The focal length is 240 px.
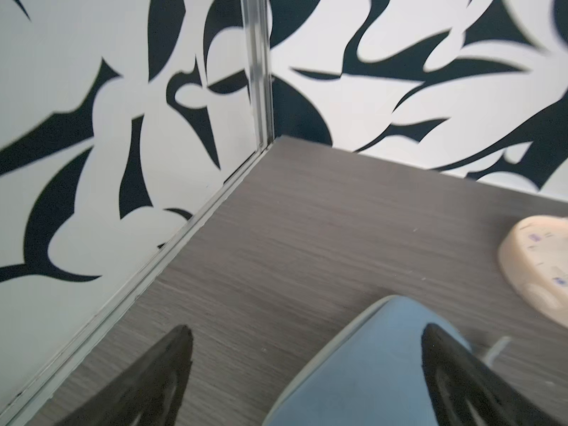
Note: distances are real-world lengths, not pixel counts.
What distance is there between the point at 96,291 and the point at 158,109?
0.21 meters

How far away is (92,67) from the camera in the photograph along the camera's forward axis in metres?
0.23

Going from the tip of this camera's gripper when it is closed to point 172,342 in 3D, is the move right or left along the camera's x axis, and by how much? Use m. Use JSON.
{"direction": "left", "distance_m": 0.044}

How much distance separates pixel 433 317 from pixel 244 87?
1.454 ft

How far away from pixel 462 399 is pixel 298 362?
0.521 feet

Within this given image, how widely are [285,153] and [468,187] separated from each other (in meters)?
0.33

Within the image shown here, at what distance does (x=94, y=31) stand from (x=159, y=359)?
0.28m

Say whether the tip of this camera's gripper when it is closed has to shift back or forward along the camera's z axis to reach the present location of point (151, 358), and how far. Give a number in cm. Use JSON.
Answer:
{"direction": "back", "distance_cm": 1.7}

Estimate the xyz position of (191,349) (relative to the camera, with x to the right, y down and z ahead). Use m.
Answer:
(-0.037, 0.052, 0.101)

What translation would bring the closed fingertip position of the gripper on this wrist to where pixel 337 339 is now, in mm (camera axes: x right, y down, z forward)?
(39, 48, 101)

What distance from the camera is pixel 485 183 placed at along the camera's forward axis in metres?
0.39

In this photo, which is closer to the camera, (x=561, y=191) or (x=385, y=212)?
(x=385, y=212)

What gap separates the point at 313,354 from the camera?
21.3 cm

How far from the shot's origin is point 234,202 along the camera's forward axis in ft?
1.18

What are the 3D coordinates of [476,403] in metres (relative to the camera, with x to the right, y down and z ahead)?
(0.054, 0.049, 0.064)

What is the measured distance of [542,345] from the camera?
0.21 metres

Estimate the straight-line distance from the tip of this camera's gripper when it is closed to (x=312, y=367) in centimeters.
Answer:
10.4

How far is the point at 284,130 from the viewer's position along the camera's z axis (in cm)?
52.3

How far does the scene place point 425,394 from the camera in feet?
0.52

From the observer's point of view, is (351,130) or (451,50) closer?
(451,50)

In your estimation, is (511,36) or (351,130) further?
(351,130)

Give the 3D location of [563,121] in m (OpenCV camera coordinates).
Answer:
(0.425, -0.130, 0.329)

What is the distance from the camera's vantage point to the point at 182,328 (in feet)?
0.31

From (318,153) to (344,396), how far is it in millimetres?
378

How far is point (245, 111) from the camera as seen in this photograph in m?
0.47

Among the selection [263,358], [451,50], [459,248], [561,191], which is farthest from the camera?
[561,191]

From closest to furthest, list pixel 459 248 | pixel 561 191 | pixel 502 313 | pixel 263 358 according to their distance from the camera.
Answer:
1. pixel 263 358
2. pixel 502 313
3. pixel 459 248
4. pixel 561 191
